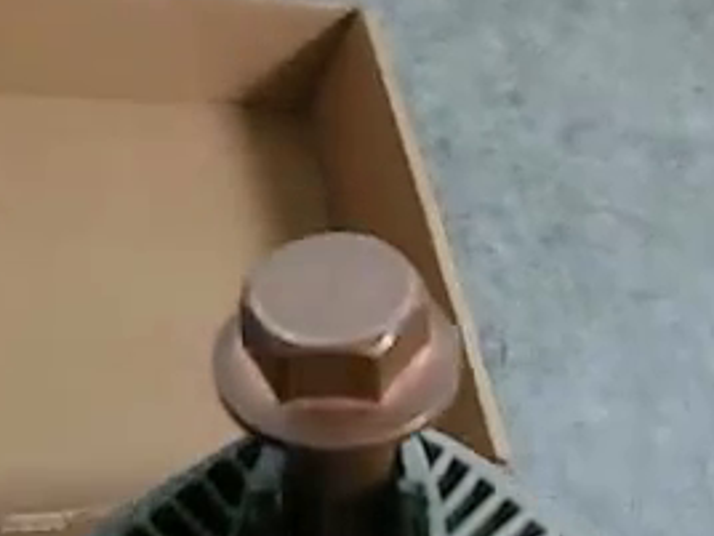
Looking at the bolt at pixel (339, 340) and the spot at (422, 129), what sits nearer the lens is the bolt at pixel (339, 340).
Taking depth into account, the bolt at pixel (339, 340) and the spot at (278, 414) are 1.0 cm apart.
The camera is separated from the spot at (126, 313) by 34.9 cm.
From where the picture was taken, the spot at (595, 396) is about 40.2 cm away.
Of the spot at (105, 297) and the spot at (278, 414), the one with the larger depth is the spot at (105, 297).
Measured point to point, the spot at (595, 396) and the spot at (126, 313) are 15.9 cm apart.
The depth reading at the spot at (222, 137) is 39.8 cm.
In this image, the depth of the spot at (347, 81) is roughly 38.8 cm.
